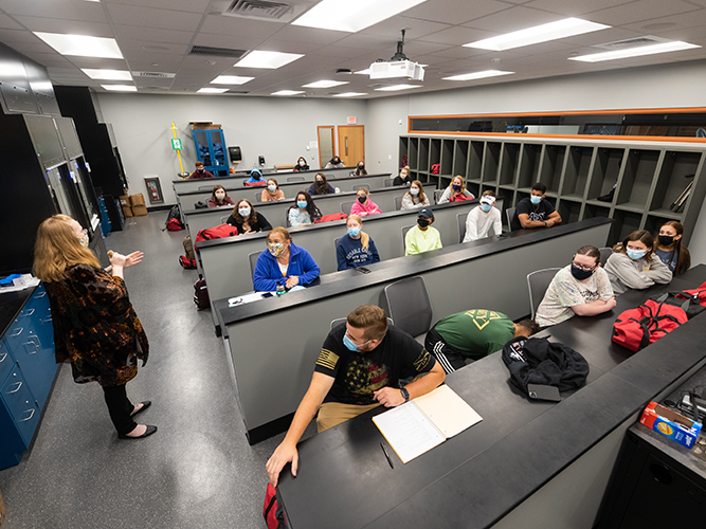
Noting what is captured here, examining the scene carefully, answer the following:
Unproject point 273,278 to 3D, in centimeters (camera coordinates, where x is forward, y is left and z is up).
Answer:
(314, 70, -13)

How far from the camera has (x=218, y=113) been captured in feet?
35.3

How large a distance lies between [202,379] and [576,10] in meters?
4.45

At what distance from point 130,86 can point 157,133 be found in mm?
2637

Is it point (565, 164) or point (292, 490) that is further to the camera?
point (565, 164)

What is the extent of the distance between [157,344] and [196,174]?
19.5ft

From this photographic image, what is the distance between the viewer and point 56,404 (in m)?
3.07

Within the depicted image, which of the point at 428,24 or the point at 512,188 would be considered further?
the point at 512,188

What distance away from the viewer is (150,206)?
10.6 meters

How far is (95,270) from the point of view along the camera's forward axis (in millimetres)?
2245

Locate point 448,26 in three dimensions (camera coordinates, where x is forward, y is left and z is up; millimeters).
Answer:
(3108, -892, 2191)

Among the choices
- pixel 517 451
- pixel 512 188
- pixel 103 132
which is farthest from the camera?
pixel 103 132

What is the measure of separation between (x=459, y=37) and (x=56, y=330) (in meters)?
4.24

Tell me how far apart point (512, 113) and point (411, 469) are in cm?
765

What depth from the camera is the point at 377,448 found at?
1.37 meters

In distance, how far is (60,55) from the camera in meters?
4.48

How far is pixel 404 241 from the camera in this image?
4.42 metres

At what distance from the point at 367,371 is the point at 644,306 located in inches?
76.8

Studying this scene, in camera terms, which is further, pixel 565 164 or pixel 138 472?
pixel 565 164

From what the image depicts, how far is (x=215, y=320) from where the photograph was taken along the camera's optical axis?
3981 millimetres

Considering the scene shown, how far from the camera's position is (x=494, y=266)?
133 inches

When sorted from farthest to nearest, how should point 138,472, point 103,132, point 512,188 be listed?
point 103,132, point 512,188, point 138,472

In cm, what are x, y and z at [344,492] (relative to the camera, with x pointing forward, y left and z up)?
(121, 2, -80)
